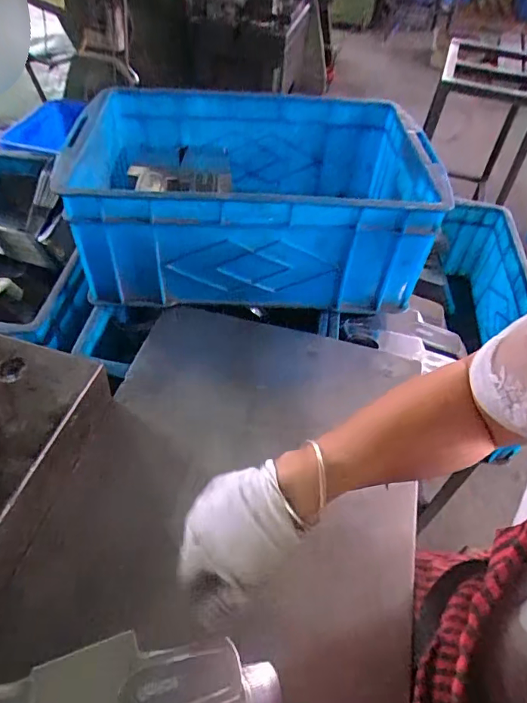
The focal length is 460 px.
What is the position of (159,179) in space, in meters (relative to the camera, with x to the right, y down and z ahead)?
(-0.154, -0.254, 0.687)

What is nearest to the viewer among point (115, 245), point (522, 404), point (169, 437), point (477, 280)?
point (522, 404)

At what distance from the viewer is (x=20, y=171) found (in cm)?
88.4

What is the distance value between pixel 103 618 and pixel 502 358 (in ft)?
1.33

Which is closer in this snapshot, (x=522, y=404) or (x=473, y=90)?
(x=522, y=404)

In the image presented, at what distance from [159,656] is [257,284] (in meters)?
0.42

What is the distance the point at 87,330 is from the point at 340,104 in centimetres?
49.4

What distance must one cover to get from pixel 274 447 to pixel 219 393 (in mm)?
92

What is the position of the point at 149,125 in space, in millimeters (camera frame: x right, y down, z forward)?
(-178, -353, 728)

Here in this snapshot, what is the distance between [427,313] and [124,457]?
0.52 m

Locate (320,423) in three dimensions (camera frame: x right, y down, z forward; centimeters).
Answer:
(6.4, 8.1, 52.2)

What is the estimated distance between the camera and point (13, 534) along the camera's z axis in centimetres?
41.7

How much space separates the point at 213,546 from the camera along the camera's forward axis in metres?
0.32

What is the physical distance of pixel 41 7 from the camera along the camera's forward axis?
1.36 meters

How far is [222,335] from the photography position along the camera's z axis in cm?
59.7

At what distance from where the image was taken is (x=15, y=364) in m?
0.47

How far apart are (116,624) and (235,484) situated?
0.20 m

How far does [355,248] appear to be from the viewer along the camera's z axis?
0.56 metres

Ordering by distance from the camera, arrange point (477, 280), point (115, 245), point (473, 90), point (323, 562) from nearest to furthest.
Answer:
1. point (323, 562)
2. point (115, 245)
3. point (477, 280)
4. point (473, 90)

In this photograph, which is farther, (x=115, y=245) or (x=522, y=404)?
(x=115, y=245)

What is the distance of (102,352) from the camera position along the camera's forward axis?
1.957ft

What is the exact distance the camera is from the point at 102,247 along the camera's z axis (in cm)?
55.7

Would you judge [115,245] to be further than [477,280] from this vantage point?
No
